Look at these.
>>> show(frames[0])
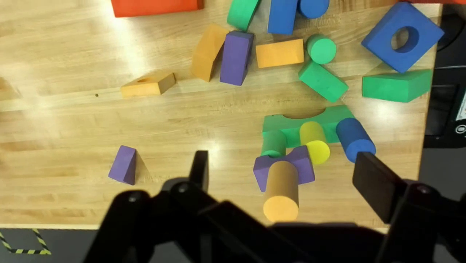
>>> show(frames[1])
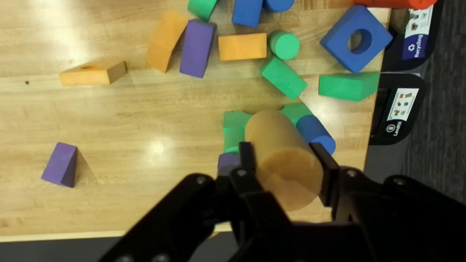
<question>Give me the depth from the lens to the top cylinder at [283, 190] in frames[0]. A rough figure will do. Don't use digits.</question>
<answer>eleven inches</answer>
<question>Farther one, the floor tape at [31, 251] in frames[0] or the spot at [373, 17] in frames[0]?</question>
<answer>the floor tape at [31, 251] in frames[0]</answer>
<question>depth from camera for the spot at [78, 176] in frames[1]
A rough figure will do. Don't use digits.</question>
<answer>twenty-two inches</answer>
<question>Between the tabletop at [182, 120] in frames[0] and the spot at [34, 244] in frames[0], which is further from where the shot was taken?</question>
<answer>the spot at [34, 244] in frames[0]</answer>
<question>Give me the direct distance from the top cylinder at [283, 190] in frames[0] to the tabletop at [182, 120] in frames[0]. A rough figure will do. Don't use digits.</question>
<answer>thirteen inches</answer>
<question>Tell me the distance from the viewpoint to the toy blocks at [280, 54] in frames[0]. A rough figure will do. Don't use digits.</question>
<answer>seventeen inches</answer>
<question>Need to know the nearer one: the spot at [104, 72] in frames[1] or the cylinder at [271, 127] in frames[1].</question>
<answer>the cylinder at [271, 127] in frames[1]</answer>
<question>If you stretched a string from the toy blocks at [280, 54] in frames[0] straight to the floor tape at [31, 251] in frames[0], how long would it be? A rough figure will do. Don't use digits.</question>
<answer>one hundred seventeen inches</answer>
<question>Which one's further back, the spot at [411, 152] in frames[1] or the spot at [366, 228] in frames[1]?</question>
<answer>the spot at [411, 152] in frames[1]</answer>
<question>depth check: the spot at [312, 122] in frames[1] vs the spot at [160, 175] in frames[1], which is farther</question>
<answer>the spot at [160, 175] in frames[1]</answer>
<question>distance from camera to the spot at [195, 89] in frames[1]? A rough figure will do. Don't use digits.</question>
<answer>nineteen inches</answer>
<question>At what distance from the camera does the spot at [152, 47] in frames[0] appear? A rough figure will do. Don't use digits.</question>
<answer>twenty inches</answer>
